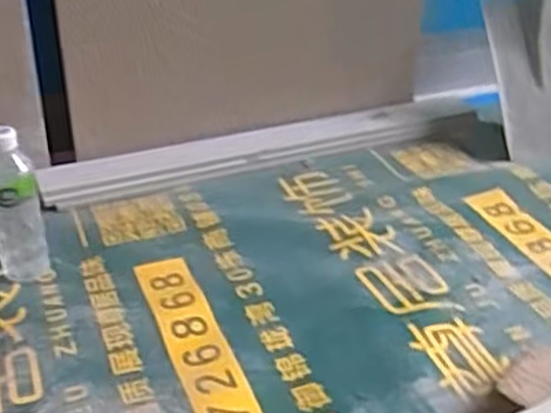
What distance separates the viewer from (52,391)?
0.823m

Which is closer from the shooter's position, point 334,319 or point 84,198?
point 334,319

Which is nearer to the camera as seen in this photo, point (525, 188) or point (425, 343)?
point (425, 343)

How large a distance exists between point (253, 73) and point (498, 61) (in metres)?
0.419

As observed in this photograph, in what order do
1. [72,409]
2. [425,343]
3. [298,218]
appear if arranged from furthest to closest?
1. [298,218]
2. [425,343]
3. [72,409]

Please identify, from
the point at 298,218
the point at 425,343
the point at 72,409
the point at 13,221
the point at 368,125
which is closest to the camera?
the point at 72,409

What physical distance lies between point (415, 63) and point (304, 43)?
0.204 metres

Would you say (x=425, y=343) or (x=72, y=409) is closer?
(x=72, y=409)

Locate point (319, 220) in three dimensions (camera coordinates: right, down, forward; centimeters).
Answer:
(6.1, 1.9, 111.3)

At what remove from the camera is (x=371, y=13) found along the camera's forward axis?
1370 mm

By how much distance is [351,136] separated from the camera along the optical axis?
1.296m

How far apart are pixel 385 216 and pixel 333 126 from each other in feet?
0.813

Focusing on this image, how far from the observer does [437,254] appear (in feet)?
3.424

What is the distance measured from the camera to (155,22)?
131.6 cm

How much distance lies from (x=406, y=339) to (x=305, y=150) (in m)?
0.444

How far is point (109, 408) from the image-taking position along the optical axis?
813mm

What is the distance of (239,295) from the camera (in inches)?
38.09

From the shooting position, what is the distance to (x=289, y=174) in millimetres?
1228

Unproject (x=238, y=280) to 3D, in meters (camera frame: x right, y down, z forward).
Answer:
(-0.046, 0.092, 0.989)

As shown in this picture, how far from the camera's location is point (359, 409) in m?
0.816

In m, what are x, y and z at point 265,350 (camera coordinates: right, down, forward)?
(-0.011, 0.162, 0.894)

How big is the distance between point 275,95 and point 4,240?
0.624m

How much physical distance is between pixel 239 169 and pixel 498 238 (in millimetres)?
391
